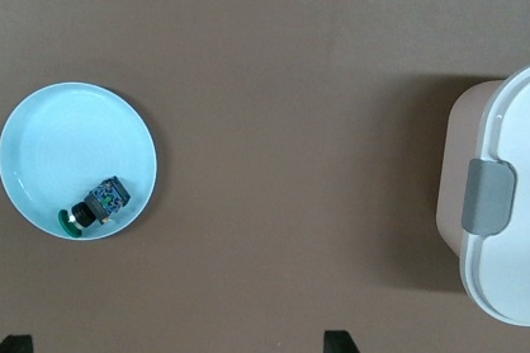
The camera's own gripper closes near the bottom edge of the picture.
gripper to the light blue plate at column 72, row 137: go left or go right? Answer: left
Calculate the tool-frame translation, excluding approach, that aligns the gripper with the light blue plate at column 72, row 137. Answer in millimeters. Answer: 154 mm to the left; 48 mm up
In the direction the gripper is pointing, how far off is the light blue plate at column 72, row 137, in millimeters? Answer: approx. 415 mm
